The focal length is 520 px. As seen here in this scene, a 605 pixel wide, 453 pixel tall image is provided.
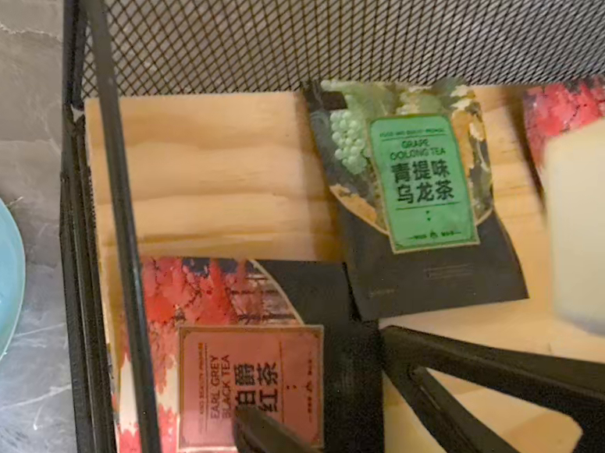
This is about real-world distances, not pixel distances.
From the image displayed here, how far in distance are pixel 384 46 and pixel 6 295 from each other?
0.237m

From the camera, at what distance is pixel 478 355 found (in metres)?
0.162

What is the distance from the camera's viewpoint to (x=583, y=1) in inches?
8.82

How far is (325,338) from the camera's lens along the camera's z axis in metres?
0.178

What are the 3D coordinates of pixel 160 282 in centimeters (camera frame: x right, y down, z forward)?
(-4.4, 1.6, 15.7)

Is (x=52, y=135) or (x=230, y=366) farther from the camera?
(x=52, y=135)

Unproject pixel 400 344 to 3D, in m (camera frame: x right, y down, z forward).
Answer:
(0.029, 0.036, 0.184)

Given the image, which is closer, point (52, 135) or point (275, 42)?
point (275, 42)

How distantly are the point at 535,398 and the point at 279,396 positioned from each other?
0.215 feet

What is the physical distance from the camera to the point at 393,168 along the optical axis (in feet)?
0.684

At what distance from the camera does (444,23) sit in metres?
0.205

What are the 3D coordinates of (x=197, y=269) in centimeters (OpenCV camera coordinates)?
(-3.4, 1.3, 16.4)

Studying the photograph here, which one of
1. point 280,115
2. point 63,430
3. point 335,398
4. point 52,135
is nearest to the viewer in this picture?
point 335,398

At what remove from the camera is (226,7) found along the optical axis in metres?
0.161

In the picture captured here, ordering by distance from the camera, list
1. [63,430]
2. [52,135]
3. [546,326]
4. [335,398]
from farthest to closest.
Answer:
[52,135] > [63,430] > [546,326] > [335,398]

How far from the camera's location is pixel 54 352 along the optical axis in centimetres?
28.9

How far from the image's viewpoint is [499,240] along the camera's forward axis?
8.68 inches

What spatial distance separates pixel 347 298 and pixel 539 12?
117mm

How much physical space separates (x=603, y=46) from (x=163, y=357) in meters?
0.215

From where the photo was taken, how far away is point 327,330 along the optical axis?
179 mm

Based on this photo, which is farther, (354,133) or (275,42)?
(354,133)

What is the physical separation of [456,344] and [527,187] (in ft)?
0.292
